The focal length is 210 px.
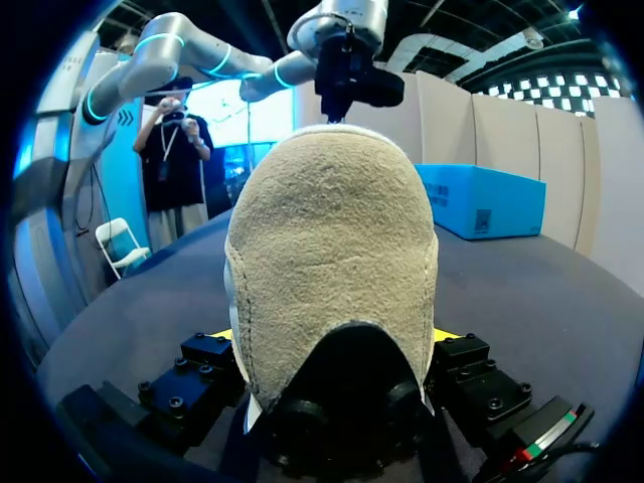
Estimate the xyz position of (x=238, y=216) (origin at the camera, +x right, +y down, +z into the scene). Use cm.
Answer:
(-3.5, -1.1, 6.9)

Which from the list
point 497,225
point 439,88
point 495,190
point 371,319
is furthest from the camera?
point 439,88

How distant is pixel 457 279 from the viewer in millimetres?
224

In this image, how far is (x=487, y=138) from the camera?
160.5 cm

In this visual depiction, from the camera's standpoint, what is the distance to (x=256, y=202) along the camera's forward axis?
66mm

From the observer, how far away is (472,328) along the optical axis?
144 mm

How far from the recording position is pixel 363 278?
63mm

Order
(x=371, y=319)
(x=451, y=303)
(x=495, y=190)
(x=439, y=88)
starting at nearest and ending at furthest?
(x=371, y=319), (x=451, y=303), (x=495, y=190), (x=439, y=88)

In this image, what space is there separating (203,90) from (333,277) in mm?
2068

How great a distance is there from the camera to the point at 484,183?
0.310 m

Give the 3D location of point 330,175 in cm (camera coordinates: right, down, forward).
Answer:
(-0.2, -2.2, 6.3)

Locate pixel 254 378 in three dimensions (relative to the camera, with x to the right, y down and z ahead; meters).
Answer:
(-0.030, 0.048, 0.063)

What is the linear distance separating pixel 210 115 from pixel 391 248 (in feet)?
6.443

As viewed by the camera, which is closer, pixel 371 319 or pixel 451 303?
pixel 371 319

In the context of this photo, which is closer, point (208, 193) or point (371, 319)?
point (371, 319)

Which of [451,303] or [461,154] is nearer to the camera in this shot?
[451,303]

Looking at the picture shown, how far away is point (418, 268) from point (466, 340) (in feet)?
0.148

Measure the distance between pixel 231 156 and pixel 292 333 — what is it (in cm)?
230.7

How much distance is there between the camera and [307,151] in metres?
0.064

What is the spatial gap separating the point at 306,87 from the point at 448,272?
208.0 centimetres

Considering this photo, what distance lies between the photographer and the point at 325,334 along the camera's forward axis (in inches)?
2.29

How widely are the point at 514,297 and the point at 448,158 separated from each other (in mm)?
1937

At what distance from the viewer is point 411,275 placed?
0.219 feet
